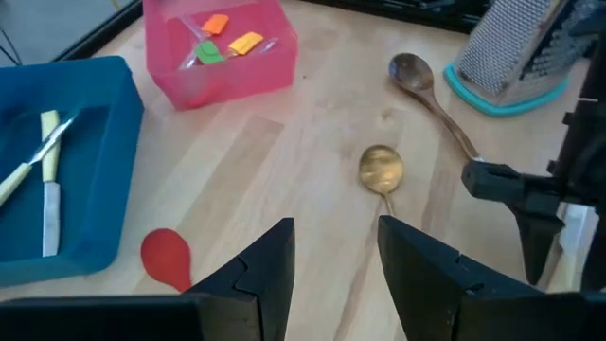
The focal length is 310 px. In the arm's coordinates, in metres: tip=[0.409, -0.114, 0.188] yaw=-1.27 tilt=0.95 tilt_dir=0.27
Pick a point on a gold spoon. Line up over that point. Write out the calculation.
Gold spoon: at (382, 165)
Where the gripper would land: (309, 318)
Offset right in the image ≈ 0.078 m
Offset up in the image ≈ 0.146 m
Image right, in the arm's axes = (cos(yaw), sin(yaw)) = (cos(-1.27), sin(-1.27)) = (0.296, -0.955)
Image up, in the arm's axes = (-sin(yaw), cos(yaw)) = (0.955, 0.296)
Move = offset right × image right + offset up × image up = 0.078 × (0.296, -0.955) + 0.146 × (0.955, 0.296) = (0.163, -0.031) m
Goal = tip + move = (0.409, -0.114) + (0.163, -0.031) = (0.572, -0.145) m
Distance to move = √(0.163² + (-0.031)²) = 0.166 m
Lined up to begin with (within 0.02 m)? 0.166 ≥ 0.02, so no
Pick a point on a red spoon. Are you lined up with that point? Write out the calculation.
Red spoon: at (165, 249)
Where the gripper would land: (309, 318)
Offset right in the image ≈ -0.140 m
Offset up in the image ≈ 0.062 m
Image right, in the arm's axes = (cos(yaw), sin(yaw)) = (cos(-1.27), sin(-1.27)) = (0.296, -0.955)
Image up, in the arm's axes = (-sin(yaw), cos(yaw)) = (0.955, 0.296)
Move = offset right × image right + offset up × image up = -0.140 × (0.296, -0.955) + 0.062 × (0.955, 0.296) = (0.018, 0.152) m
Goal = tip + move = (0.409, -0.114) + (0.018, 0.152) = (0.427, 0.038) m
Distance to move = √(0.018² + 0.152²) = 0.153 m
Lined up (within 0.02 m)? 0.153 ≥ 0.02, so no
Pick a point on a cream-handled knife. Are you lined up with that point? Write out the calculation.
Cream-handled knife: at (49, 117)
Where the gripper would land: (309, 318)
Offset right in the image ≈ -0.328 m
Offset up in the image ≈ 0.232 m
Image right, in the arm's axes = (cos(yaw), sin(yaw)) = (cos(-1.27), sin(-1.27)) = (0.296, -0.955)
Image up, in the arm's axes = (-sin(yaw), cos(yaw)) = (0.955, 0.296)
Move = offset right × image right + offset up × image up = -0.328 × (0.296, -0.955) + 0.232 × (0.955, 0.296) = (0.124, 0.382) m
Goal = tip + move = (0.409, -0.114) + (0.124, 0.382) = (0.533, 0.268) m
Distance to move = √(0.124² + 0.382²) = 0.402 m
Lined up (within 0.02 m)? 0.402 ≥ 0.02, so no
